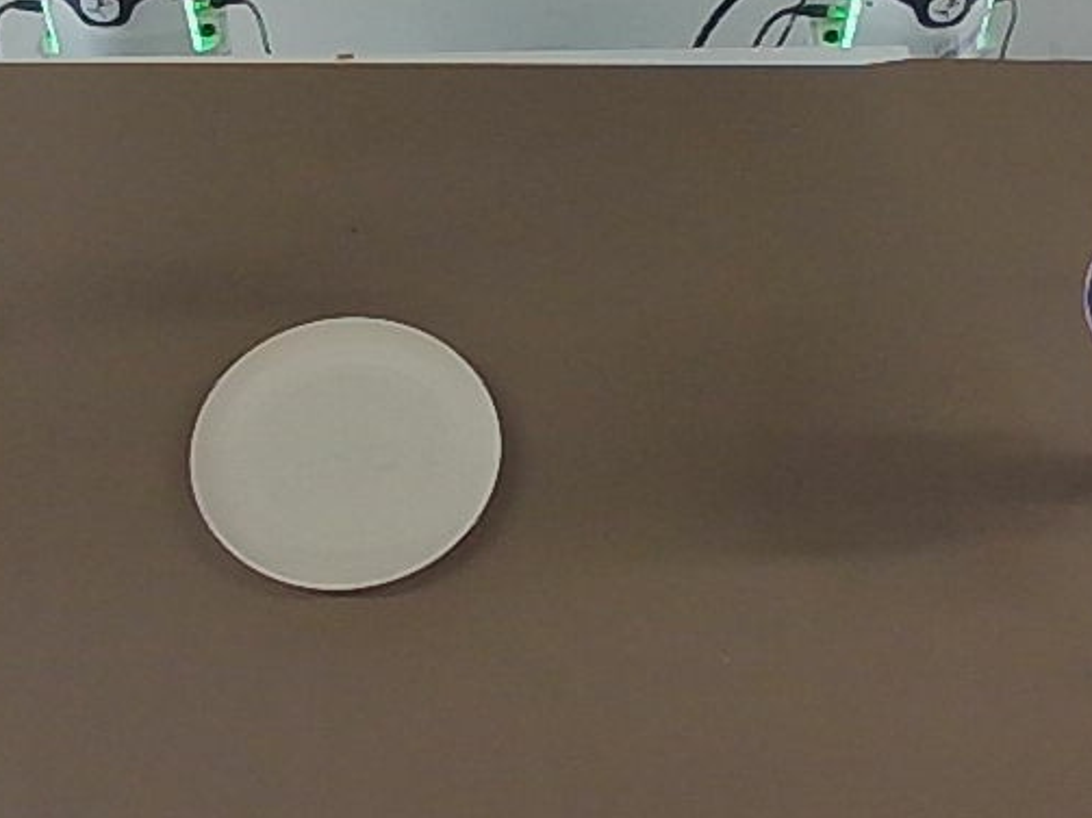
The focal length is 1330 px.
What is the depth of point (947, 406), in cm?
103.9
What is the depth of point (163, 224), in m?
1.132
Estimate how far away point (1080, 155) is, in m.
1.188
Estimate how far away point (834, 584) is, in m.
0.948
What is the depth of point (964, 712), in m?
0.897
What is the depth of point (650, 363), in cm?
105.6
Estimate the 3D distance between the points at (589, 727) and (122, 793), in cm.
30.5
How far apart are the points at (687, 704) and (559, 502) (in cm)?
17.3
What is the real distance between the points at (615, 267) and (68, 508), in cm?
46.8
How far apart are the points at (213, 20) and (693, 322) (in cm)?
65.0
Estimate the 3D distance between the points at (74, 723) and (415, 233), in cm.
46.9
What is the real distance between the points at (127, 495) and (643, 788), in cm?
42.5
